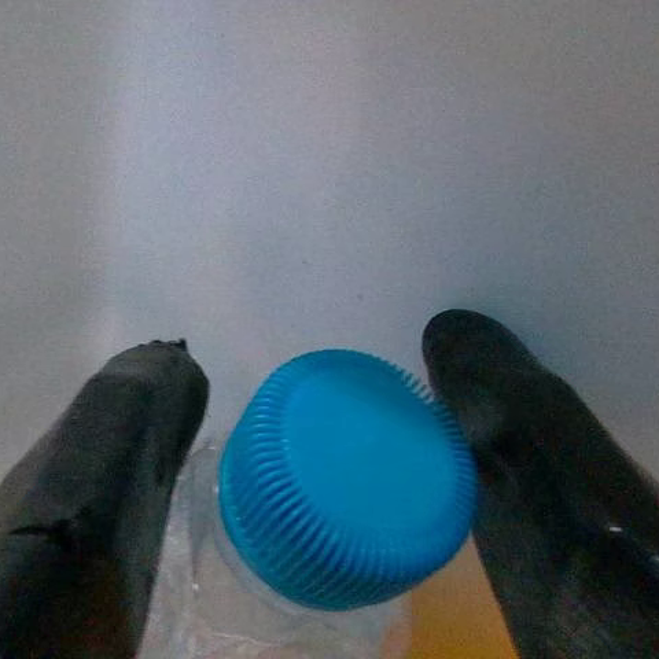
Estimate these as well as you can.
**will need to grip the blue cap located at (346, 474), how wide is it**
about 33 mm

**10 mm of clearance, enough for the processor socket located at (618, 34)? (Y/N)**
not visible

